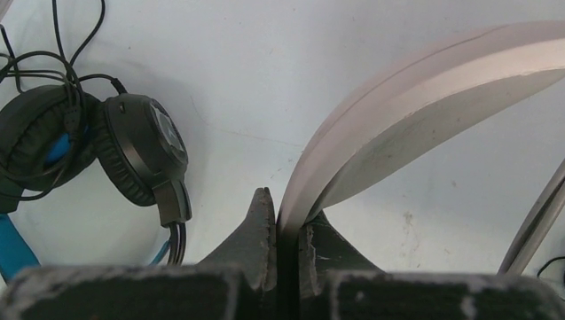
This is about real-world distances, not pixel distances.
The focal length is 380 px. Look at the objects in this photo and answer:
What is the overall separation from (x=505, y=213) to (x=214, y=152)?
1.114ft

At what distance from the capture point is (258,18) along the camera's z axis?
0.464 metres

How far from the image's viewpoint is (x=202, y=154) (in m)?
0.416

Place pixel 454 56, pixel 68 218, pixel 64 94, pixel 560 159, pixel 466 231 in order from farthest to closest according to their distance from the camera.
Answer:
pixel 560 159
pixel 466 231
pixel 68 218
pixel 64 94
pixel 454 56

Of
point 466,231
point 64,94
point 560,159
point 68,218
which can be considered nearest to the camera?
point 64,94

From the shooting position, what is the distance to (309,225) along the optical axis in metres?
0.106

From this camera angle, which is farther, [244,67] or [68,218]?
[244,67]

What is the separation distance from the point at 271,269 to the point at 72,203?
37.3cm

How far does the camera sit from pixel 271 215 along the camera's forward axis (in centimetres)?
11.5

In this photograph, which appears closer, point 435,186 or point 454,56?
point 454,56

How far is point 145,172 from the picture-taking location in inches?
12.72

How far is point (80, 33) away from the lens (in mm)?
438

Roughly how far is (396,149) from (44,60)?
0.441 metres

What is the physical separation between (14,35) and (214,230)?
314mm

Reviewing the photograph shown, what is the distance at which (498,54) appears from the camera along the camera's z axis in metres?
0.084

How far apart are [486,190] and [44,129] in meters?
0.451

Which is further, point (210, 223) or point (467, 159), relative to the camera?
point (467, 159)

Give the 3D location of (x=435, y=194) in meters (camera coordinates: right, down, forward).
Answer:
(0.175, 0.039, 0.429)

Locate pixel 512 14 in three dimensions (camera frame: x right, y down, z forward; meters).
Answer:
(0.313, -0.199, 0.503)

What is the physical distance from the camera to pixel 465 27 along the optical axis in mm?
489

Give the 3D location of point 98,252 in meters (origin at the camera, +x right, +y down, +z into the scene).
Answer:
(-0.181, 0.091, 0.381)

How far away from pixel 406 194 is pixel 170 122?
26.6 centimetres

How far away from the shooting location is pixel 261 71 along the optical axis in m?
0.447
